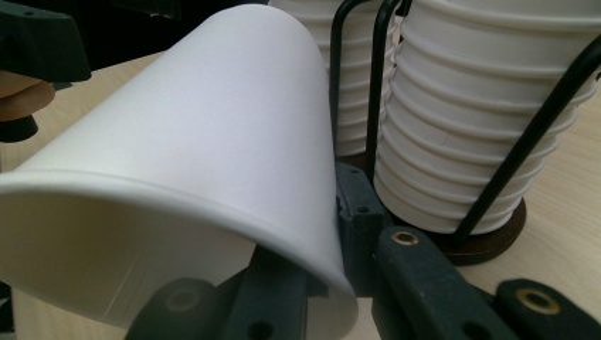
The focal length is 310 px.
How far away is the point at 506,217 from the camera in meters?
0.177

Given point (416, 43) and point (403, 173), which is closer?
point (416, 43)

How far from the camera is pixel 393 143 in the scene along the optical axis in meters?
0.170

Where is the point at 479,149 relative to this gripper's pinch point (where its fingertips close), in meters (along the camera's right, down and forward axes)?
(0.072, -0.016, 0.026)

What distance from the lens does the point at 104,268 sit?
0.086 m

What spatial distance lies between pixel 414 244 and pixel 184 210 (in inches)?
1.80

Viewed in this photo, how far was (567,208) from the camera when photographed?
0.679 ft

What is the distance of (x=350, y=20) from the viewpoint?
0.173m

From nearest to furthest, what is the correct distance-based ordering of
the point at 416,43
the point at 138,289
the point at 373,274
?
the point at 373,274 < the point at 138,289 < the point at 416,43

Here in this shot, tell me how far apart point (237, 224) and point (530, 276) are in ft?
0.637

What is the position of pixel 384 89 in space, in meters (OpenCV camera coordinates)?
(0.049, -0.046, 0.178)

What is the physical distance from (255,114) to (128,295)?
0.069 metres

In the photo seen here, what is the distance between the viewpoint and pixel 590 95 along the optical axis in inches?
5.02

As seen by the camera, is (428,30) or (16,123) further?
(16,123)

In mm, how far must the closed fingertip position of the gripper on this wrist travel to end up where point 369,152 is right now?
91

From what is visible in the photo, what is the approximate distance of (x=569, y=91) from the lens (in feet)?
0.350

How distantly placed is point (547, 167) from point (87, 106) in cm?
45.4

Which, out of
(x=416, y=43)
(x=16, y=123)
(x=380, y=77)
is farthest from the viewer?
(x=16, y=123)

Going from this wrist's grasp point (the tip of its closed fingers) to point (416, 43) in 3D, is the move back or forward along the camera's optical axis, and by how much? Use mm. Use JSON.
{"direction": "forward", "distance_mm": 23}

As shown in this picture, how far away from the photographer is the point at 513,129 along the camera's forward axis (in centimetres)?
12.8

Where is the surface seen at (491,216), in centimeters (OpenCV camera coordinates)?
(10.4, 2.5, 16.6)

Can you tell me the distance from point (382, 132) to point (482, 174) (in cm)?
5.7

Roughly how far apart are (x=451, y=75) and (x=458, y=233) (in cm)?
8.8

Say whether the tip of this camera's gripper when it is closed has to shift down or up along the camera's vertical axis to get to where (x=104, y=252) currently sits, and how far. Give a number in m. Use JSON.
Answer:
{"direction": "down", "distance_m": 0.017}

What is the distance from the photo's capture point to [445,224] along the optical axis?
171 mm

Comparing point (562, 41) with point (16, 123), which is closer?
point (562, 41)

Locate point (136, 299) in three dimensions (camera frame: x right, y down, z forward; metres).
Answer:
(-0.049, 0.039, 0.092)
